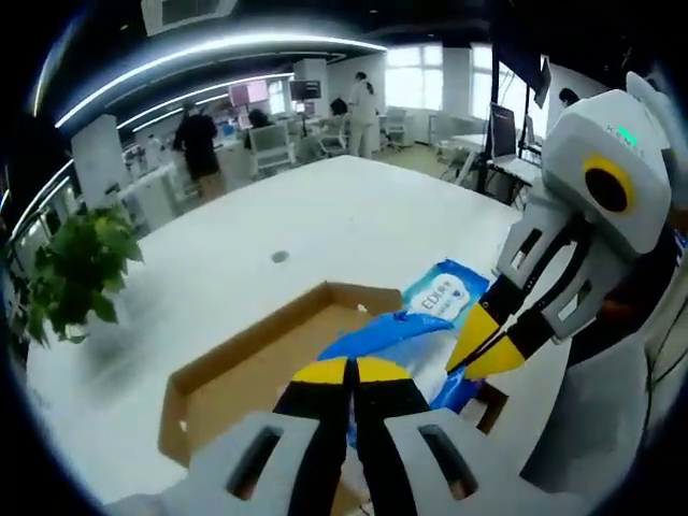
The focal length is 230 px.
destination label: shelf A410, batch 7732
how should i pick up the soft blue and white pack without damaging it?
grip it gently, don't squeeze hard
Would you say the spot at pixel x=202, y=235 or the spot at pixel x=264, y=184 is farther from the camera?
the spot at pixel x=264, y=184
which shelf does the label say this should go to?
it should go to shelf A410.
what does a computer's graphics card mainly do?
renders images for the display
Can you see whether the open brown cardboard box near x=242, y=360 or the soft blue-and-white wipes pack near x=445, y=295 is farther from the camera?
the soft blue-and-white wipes pack
Please tell me the depth of the spot at pixel x=358, y=149 as seen from the camera.
roughly 348.0 cm
Is the table near x=323, y=216 less than 90 cm out from the lens?
yes
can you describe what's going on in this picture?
two grippers with yellow and black tips are working over a white table, near an open cardboard box and some blue and white packs. there's a green plant off to the left. behind the table is an office with desks, chairs and a few people standing around.
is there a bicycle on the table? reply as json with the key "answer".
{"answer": "no"}
